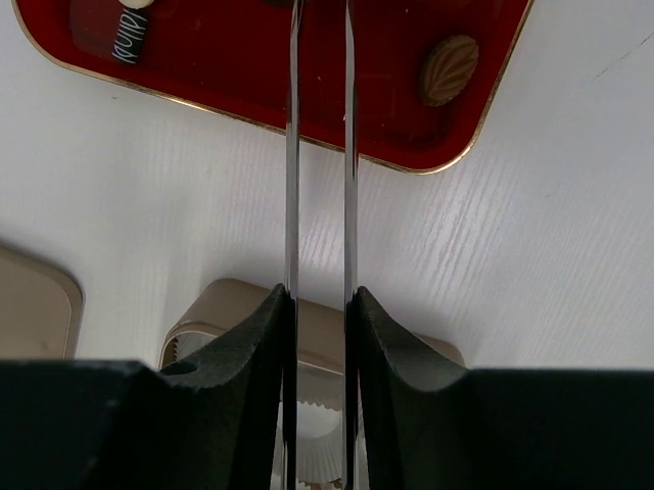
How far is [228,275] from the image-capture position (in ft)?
0.85

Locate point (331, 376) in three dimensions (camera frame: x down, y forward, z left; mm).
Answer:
(81, 247, -2)

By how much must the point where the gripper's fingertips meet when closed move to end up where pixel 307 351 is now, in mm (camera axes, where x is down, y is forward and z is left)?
(39, 62, 9)

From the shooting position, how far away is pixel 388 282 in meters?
0.25

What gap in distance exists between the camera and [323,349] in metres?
0.21

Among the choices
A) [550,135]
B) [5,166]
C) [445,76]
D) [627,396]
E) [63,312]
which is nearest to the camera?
[627,396]

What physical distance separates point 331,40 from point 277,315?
0.16 meters

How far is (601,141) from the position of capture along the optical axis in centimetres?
21.3

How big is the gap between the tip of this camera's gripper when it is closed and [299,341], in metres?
0.08

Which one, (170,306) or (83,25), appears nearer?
(83,25)

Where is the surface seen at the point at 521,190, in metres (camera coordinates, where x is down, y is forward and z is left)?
(-0.031, 0.226, -0.109)

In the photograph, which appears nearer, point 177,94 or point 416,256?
point 177,94

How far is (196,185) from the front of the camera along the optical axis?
23.9cm

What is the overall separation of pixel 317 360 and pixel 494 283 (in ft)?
0.40

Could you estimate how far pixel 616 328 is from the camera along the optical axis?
250 mm

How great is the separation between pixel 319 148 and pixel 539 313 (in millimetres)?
171

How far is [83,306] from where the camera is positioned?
27.6 cm

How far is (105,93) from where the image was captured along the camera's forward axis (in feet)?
0.74

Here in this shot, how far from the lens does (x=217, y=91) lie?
0.22 meters

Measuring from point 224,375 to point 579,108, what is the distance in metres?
0.23

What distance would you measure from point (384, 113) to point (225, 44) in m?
0.09

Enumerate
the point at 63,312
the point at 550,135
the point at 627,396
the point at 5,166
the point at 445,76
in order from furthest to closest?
the point at 63,312 → the point at 5,166 → the point at 550,135 → the point at 445,76 → the point at 627,396

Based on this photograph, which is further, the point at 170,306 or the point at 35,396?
the point at 170,306

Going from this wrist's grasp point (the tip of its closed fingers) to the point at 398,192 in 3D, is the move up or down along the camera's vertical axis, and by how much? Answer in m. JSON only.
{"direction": "up", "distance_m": 0.048}

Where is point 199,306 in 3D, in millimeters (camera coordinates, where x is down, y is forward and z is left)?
(35, 223, 72)

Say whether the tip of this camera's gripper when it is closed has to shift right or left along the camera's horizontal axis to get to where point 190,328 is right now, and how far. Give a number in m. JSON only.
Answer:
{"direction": "left", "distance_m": 0.070}

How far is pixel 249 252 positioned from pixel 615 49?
225 mm
